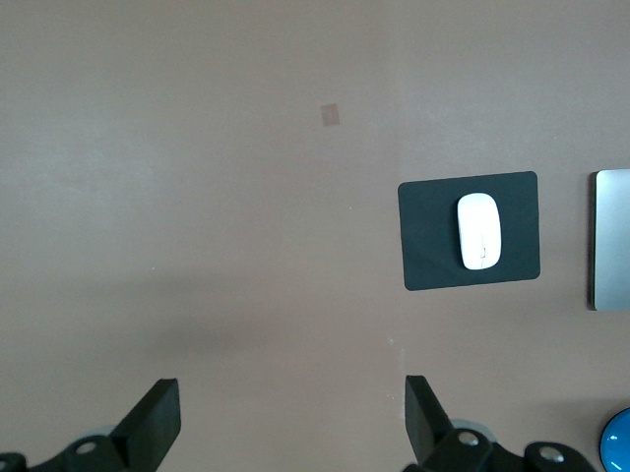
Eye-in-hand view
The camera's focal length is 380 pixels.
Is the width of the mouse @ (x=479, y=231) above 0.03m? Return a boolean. true
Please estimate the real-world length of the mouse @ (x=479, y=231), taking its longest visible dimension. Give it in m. 0.11m
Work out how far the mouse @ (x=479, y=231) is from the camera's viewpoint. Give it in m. 0.55m
